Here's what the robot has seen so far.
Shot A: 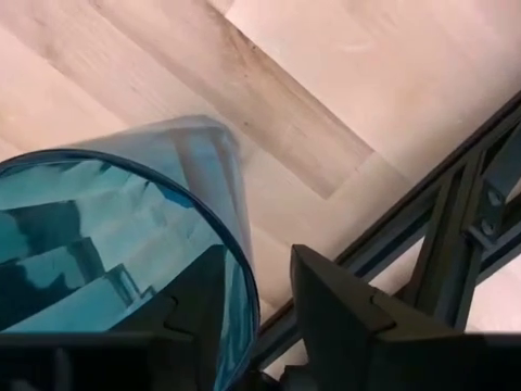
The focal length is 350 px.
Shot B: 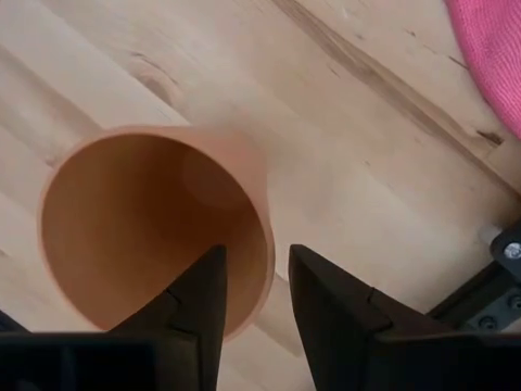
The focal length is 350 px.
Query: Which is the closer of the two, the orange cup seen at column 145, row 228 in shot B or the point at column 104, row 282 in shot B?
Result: The point at column 104, row 282 in shot B.
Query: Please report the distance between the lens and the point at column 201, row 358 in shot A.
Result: 2.5 inches.
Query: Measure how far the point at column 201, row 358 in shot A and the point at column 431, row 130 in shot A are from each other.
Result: 8.6 inches.
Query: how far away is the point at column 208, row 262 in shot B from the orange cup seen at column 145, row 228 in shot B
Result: 3.9 inches.
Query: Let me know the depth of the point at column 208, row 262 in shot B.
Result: 3.5 inches.
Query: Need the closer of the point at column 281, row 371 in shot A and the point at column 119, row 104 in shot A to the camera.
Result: The point at column 119, row 104 in shot A.
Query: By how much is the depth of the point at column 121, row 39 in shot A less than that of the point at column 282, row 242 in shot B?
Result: 1.4 inches.
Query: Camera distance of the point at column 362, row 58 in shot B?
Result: 8.3 inches.
